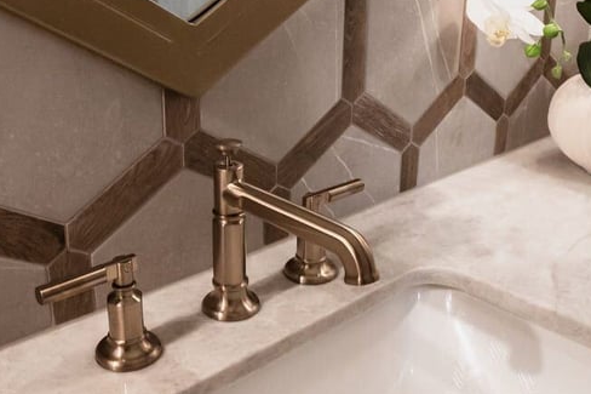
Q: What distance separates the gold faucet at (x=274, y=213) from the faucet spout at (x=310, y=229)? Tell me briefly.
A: approx 3.3 centimeters
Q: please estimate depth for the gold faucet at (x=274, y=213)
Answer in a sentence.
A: It's roughly 60.1 centimeters from the lens.
